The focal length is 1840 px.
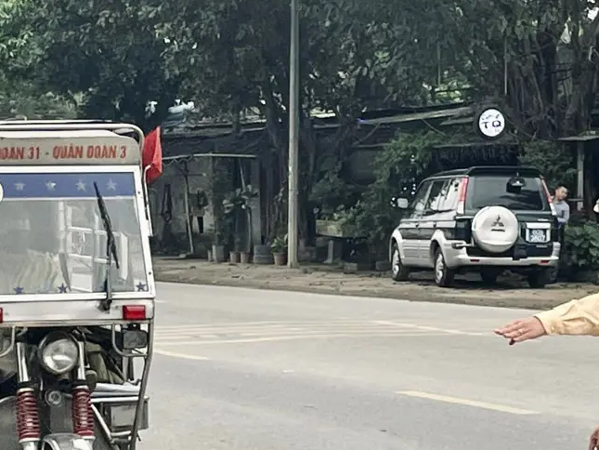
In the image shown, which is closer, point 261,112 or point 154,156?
point 154,156

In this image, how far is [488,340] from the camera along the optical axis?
59.8 ft

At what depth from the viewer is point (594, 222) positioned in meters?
31.5

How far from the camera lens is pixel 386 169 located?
3412 centimetres

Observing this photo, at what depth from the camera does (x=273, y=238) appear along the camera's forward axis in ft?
126

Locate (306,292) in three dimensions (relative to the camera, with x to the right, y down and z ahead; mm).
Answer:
(114, 1040, 28538)

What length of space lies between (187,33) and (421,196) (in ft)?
23.0

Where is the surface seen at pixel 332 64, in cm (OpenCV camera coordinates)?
(66, -319, 3707)

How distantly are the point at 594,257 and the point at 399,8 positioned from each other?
5.25 metres

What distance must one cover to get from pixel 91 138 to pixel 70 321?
80cm

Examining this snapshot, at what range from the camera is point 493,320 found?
2128cm

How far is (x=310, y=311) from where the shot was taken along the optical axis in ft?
76.9

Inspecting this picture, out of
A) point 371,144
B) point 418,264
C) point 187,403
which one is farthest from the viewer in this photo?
point 371,144

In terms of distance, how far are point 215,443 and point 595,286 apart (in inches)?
702

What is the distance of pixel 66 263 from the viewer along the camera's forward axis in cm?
779

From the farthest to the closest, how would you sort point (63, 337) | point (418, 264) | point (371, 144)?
point (371, 144) → point (418, 264) → point (63, 337)

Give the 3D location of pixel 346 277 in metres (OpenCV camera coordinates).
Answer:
(0.84, 0.94, 33.02)

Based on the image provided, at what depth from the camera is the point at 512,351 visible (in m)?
17.0

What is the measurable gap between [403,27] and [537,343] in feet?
45.4

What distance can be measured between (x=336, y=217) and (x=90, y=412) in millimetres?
28735

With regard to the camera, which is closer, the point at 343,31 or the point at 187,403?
the point at 187,403

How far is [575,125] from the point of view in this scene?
105 feet

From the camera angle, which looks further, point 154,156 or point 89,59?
point 89,59
